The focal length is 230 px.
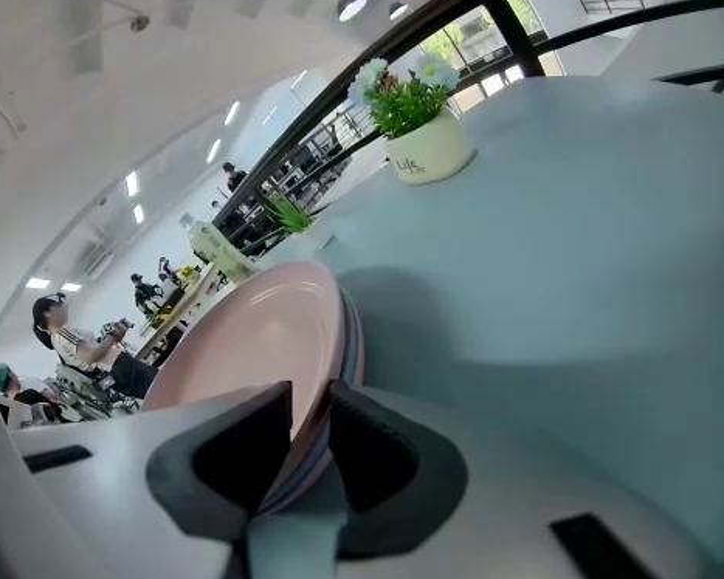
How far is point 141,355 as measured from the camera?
1.389m

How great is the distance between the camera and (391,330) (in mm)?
197

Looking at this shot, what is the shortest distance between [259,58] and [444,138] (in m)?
4.553

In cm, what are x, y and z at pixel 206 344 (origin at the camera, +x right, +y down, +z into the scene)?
(-16.8, 6.5, 22.1)

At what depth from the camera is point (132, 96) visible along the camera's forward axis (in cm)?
133.4

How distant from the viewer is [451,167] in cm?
29.5

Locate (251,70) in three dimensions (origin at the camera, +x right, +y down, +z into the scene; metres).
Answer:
(-1.550, -3.441, 2.484)

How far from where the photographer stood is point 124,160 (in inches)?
57.79

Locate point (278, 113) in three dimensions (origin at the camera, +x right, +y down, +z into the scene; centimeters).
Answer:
(-183.6, -422.0, 445.1)

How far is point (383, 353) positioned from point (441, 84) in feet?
0.916

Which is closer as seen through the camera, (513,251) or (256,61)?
(513,251)

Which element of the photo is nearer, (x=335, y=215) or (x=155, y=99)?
(x=335, y=215)

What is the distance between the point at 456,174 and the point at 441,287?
19.3cm

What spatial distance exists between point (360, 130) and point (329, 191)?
87.97 inches

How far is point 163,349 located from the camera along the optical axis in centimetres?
205.3

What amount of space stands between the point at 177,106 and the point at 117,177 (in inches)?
47.55

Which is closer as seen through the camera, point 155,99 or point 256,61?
point 155,99

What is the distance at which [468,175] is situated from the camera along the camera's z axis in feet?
0.912

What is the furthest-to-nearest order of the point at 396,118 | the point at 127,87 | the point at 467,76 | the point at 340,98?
1. the point at 127,87
2. the point at 340,98
3. the point at 467,76
4. the point at 396,118

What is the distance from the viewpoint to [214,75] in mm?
2060

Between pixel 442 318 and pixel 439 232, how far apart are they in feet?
0.347

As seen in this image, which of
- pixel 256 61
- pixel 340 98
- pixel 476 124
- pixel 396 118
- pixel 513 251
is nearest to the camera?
pixel 513 251

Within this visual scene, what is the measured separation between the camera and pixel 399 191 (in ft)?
1.204
